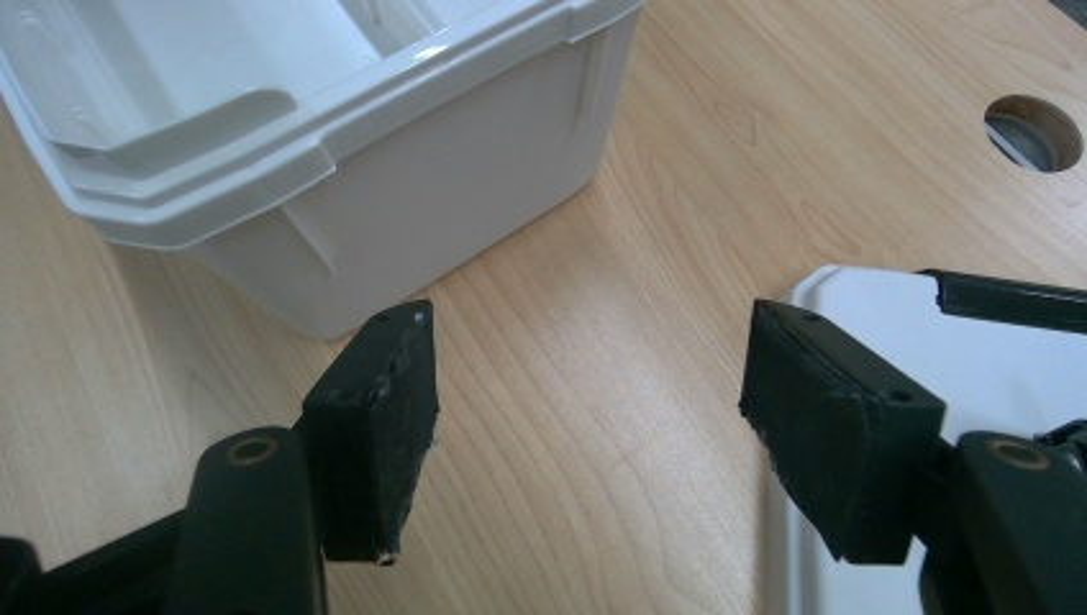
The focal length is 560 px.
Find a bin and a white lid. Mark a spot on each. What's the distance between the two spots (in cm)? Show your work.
Bin: at (319, 142), depth ≈ 12.9 cm
White lid: at (224, 129), depth ≈ 12.5 cm
Offset across the image ≈ 2.0 cm
Depth offset = 12.9 − 12.5 = 0.4 cm
Distance = √(offset across the image² + depth offset²) = √(2.0² + 0.4²) = 2.0 cm
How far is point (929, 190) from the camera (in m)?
0.279
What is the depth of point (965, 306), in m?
0.227
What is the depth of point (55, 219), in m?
0.262
